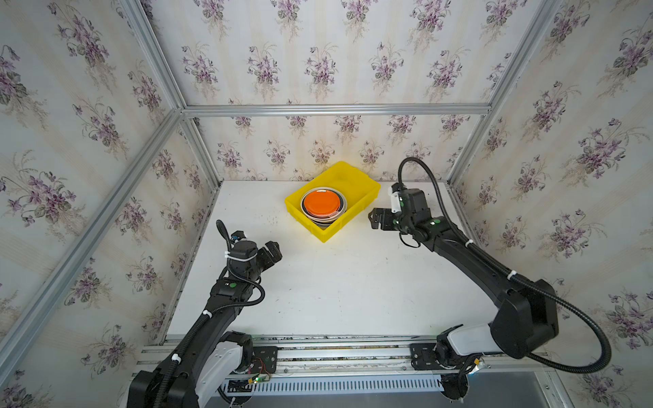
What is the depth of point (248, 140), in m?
1.136
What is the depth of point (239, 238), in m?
0.736
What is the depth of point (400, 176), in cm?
71.4
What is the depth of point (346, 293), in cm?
88.5
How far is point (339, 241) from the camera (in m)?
1.021
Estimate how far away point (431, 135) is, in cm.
111.7
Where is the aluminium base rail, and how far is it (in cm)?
(312, 364), 73.8 cm
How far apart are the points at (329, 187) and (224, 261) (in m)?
0.630
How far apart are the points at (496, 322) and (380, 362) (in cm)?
41.3
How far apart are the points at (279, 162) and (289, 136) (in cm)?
14.8
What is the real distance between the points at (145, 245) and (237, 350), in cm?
46.3
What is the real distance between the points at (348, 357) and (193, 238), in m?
0.783
